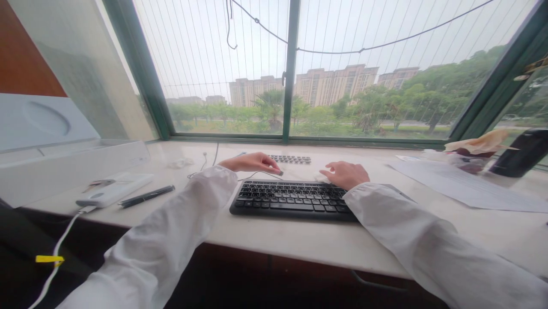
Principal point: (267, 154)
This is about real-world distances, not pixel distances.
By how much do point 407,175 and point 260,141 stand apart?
2.600 ft

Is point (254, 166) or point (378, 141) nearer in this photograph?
point (254, 166)

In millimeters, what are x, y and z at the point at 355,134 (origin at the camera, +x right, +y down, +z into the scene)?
(4222, -1244, 6330)

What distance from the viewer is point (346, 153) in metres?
0.692

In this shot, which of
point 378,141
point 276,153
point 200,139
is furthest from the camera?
point 200,139

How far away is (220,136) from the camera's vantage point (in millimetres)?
1126

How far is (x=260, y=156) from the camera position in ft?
1.108

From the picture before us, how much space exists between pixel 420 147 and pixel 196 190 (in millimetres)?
1128

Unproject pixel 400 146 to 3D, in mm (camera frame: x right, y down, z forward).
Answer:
(790, -55, 783)

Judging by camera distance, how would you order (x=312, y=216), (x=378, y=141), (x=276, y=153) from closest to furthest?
(x=312, y=216) < (x=276, y=153) < (x=378, y=141)

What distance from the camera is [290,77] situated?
2.217ft

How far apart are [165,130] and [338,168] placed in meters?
1.244

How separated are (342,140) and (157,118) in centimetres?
132.7

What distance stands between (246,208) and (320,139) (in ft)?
2.441

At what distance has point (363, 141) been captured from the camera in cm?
83.6

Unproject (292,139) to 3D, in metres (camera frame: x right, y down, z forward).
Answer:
(0.171, -0.123, 0.869)

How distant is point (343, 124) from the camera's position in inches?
182.50

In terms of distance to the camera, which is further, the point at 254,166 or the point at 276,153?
the point at 276,153

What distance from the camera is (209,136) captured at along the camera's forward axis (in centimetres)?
113.9

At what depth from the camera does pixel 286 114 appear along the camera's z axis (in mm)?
771

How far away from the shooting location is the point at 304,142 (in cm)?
86.6

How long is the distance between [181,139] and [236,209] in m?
1.075
